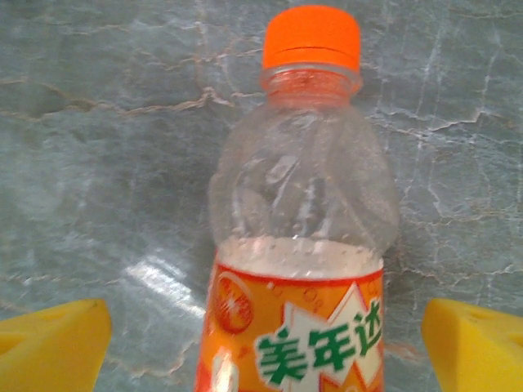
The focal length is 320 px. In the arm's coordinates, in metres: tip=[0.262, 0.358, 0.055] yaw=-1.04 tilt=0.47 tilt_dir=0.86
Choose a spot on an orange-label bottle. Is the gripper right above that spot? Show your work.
Orange-label bottle: pixel (288, 335)
Where the gripper would land: (266, 313)
Offset right in the picture: about 0.008 m
Offset up in the picture: about 0.004 m
Picture right, in the arm's axes = (cos(yaw), sin(yaw)) = (cos(-1.04), sin(-1.04)) = (0.506, -0.862)
Picture up, in the arm's axes = (-sin(yaw), cos(yaw)) = (0.862, 0.506)
Move = offset right * picture right + offset up * picture up = 0.008 * (0.506, -0.862) + 0.004 * (0.862, 0.506) = (0.007, -0.005) m
Target = tip + move = (0.262, 0.358) + (0.007, -0.005) = (0.269, 0.353) m
Distance to move = sqrt(0.007^2 + (-0.005)^2) = 0.009 m
Lined up (within 0.02 m)? 0.009 < 0.02, so yes
